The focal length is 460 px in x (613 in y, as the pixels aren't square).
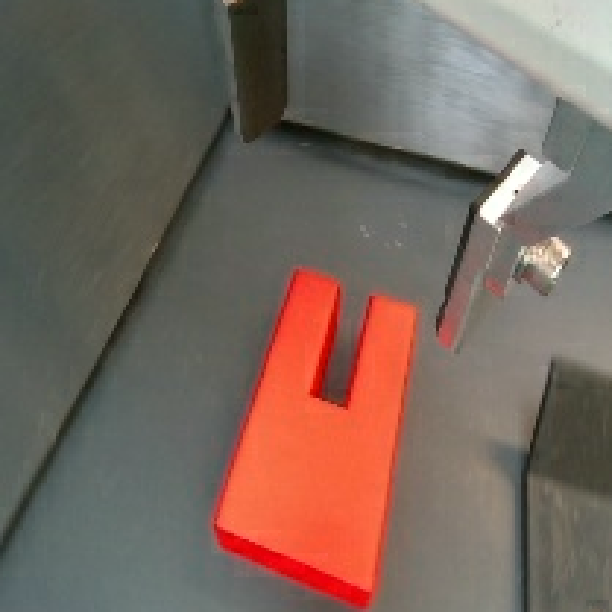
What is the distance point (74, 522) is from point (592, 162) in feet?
0.69

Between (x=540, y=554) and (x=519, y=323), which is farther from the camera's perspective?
(x=519, y=323)

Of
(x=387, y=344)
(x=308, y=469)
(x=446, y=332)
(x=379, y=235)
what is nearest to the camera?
(x=446, y=332)

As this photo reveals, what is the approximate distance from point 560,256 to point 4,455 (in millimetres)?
209

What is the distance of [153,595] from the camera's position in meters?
0.18

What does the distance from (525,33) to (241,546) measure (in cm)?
16.2

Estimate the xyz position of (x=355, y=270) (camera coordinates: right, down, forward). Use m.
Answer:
(0.029, -0.015, 0.263)

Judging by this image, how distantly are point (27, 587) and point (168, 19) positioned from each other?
0.797 ft

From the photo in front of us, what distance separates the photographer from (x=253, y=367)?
232mm

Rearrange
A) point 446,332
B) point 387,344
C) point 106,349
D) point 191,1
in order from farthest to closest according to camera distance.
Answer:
point 191,1 → point 106,349 → point 387,344 → point 446,332

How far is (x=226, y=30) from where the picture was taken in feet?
0.47

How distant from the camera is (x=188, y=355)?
23.5cm

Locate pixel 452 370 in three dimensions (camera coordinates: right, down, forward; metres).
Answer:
(0.075, 0.025, 0.233)

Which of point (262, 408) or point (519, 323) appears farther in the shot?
point (519, 323)

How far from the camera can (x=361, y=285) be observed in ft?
0.85

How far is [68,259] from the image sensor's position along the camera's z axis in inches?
8.69

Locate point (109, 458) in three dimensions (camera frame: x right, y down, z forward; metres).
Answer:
(-0.088, 0.052, 0.209)

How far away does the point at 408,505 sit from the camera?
0.660ft

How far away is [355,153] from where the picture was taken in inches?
12.18

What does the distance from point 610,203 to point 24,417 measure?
21.6 centimetres

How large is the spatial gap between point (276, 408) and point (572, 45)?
156 millimetres

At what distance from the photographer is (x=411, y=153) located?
11.76 inches
